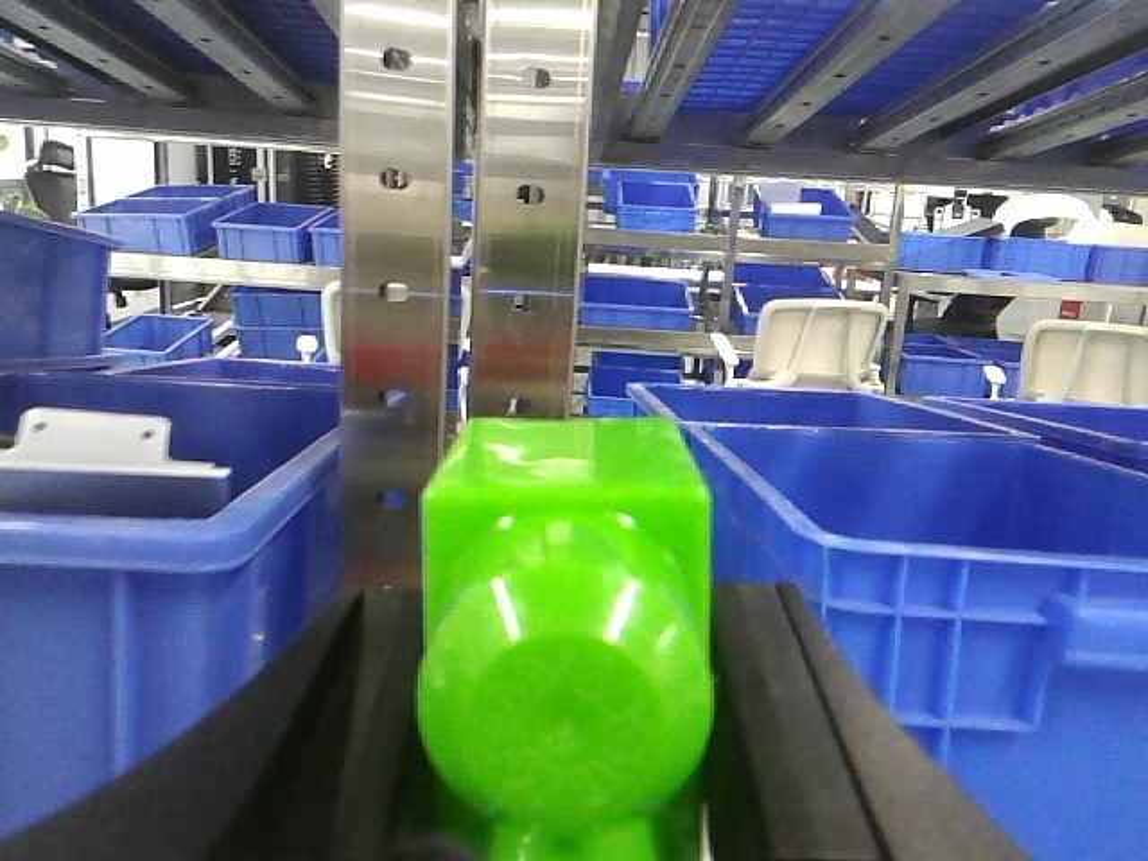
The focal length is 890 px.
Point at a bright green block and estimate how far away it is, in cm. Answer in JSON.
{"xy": [567, 682], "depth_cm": 8.5}
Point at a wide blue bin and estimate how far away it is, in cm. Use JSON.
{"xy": [137, 619], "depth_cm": 32.4}
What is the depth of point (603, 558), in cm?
8.9
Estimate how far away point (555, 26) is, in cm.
35.6
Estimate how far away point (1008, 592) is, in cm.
37.6
